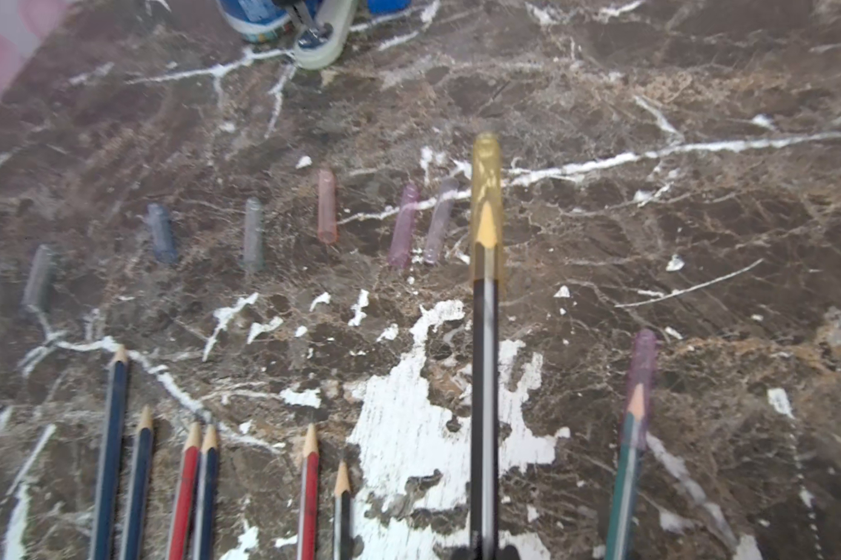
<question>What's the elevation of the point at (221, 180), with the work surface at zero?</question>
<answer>Approximately 0.0 cm</answer>
